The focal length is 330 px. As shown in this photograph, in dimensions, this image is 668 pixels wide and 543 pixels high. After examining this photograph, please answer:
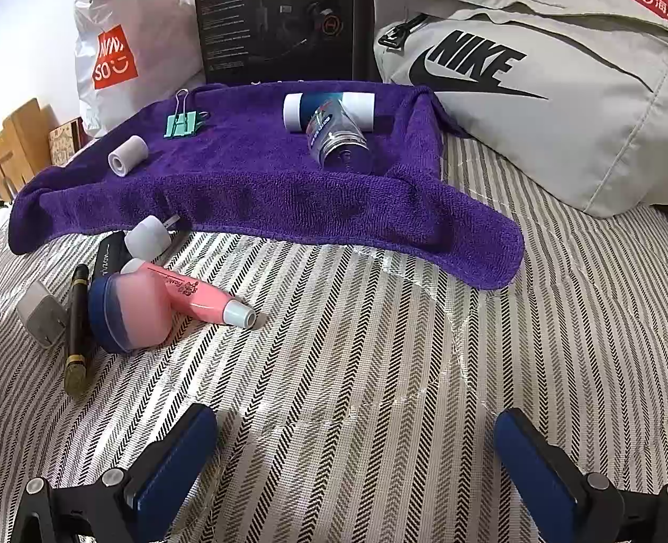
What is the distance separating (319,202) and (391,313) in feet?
0.199

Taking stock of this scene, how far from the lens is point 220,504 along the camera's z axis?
83 mm

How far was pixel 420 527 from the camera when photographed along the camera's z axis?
0.075 meters

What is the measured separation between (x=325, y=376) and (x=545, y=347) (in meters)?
0.098

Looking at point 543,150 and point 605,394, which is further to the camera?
point 543,150

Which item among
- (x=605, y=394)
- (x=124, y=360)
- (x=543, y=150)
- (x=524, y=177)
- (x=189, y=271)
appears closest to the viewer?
(x=605, y=394)

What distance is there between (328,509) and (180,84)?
0.496 m

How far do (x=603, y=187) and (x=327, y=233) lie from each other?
0.201 meters

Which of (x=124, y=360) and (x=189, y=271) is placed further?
(x=189, y=271)

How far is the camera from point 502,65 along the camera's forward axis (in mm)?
191

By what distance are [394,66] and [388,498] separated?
0.370m

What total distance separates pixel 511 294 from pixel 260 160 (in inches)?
7.65

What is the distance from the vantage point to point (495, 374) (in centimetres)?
11.3

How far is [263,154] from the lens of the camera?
9.50 inches

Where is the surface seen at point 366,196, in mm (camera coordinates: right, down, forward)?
(14, -34, 142)

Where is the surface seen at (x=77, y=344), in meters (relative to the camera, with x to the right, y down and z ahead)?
(-0.121, 0.028, 0.114)

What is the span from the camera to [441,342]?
125 mm

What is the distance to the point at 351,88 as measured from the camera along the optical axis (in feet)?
0.935

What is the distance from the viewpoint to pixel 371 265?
155 mm

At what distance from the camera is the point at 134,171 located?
257mm

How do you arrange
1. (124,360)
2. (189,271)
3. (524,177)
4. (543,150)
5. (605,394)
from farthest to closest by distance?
(524,177) → (543,150) → (189,271) → (124,360) → (605,394)

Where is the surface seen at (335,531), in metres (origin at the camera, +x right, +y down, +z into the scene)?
(-0.001, 0.078, 0.076)

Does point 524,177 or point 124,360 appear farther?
point 524,177
